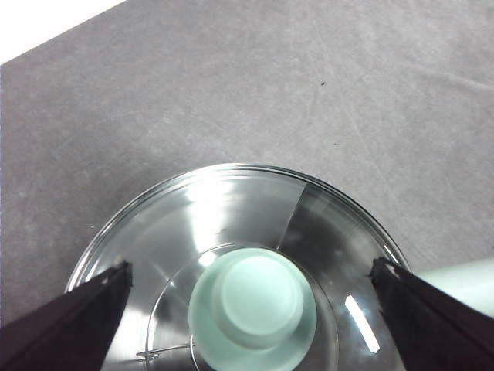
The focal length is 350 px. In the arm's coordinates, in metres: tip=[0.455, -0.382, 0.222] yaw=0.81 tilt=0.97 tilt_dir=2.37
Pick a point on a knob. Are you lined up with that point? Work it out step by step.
Knob: at (254, 297)
Spot straight below the gripper: (255, 270)
Gap right in the image ≈ -0.001 m
Gap up in the image ≈ -0.011 m
Image right, in the arm's axes = (cos(yaw), sin(yaw)) = (cos(0.81), sin(0.81)) = (0.689, 0.724)
Image up, in the arm's axes = (-sin(yaw), cos(yaw)) = (-0.724, 0.689)
Move = gap right · image right + gap up · image up = -0.001 · (0.689, 0.724) + (-0.011) · (-0.724, 0.689) = (0.007, -0.008) m
Target = tip + move = (0.455, -0.382) + (0.007, -0.008) = (0.462, -0.390) m
Distance to move = √(0.007² + (-0.008)²) = 0.011 m
Lined up (within 0.02 m)? 0.011 < 0.02, so yes
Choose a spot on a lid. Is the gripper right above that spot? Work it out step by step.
Lid: at (232, 233)
Spot straight below the gripper: (255, 270)
Gap right in the image ≈ -0.013 m
Gap up in the image ≈ 0.051 m
Image right, in the arm's axes = (cos(yaw), sin(yaw)) = (cos(0.81), sin(0.81)) = (0.689, 0.724)
Image up, in the arm's axes = (-sin(yaw), cos(yaw)) = (-0.724, 0.689)
Move = gap right · image right + gap up · image up = -0.013 · (0.689, 0.724) + 0.051 · (-0.724, 0.689) = (-0.046, 0.026) m
Target = tip + move = (0.455, -0.382) + (-0.046, 0.026) = (0.409, -0.356) m
Distance to move = √((-0.046)² + 0.026²) = 0.053 m
Lined up (within 0.02 m)? 0.053 ≥ 0.02, so no
